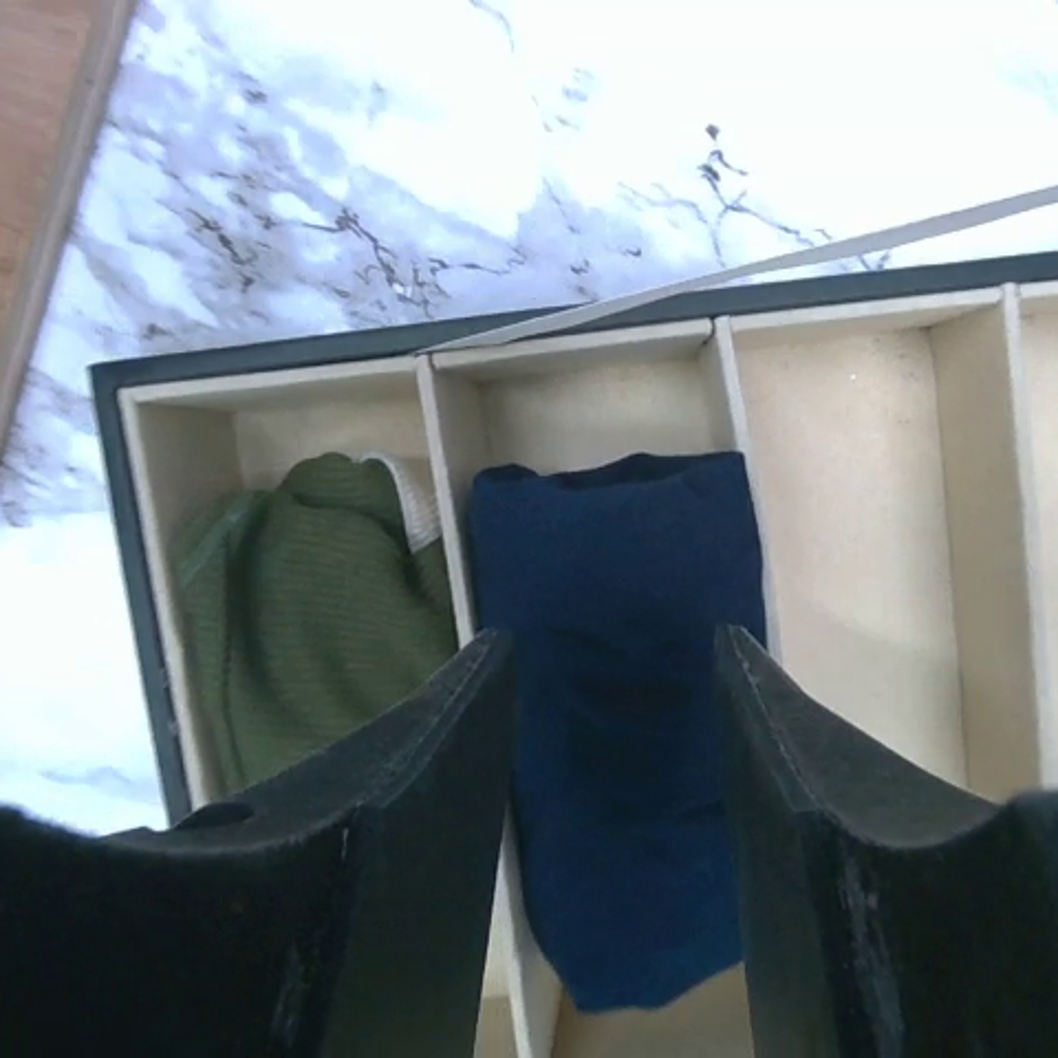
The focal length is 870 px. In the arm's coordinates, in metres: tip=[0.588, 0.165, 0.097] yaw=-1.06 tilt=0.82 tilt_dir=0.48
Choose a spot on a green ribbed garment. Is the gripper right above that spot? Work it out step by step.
Green ribbed garment: pixel (316, 622)
Going straight down, the gripper lands at: (613, 634)
Offset right in the picture ≈ -0.060 m
Offset up in the picture ≈ 0.001 m
Picture right, in the arm's axes = (cos(yaw), sin(yaw)) = (cos(-1.06), sin(-1.06)) = (0.489, -0.872)
Picture up, in the arm's axes = (-sin(yaw), cos(yaw)) = (0.872, 0.489)
Move = offset right · picture right + offset up · picture up = -0.060 · (0.489, -0.872) + 0.001 · (0.872, 0.489) = (-0.028, 0.053) m
Target = tip + move = (0.588, 0.165) + (-0.028, 0.053) = (0.560, 0.218) m
Distance to move = √((-0.028)² + 0.053²) = 0.060 m
Lined up (within 0.02 m)? 0.060 ≥ 0.02, so no
